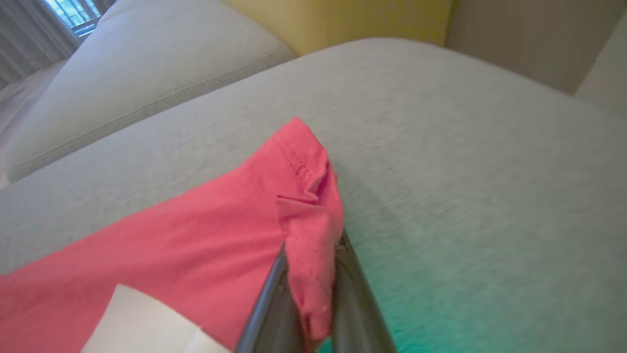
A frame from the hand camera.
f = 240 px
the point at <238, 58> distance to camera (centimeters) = 40
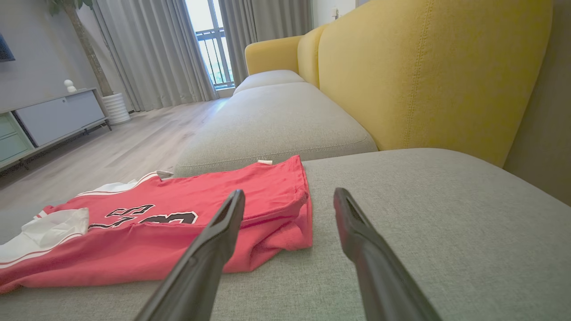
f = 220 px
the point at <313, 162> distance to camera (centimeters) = 40
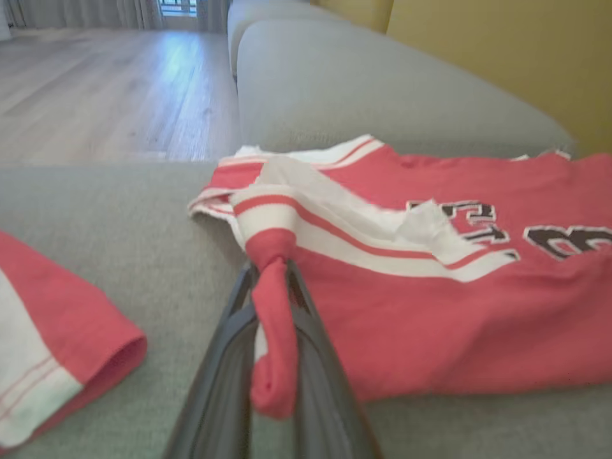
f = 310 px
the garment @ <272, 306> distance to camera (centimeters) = 7
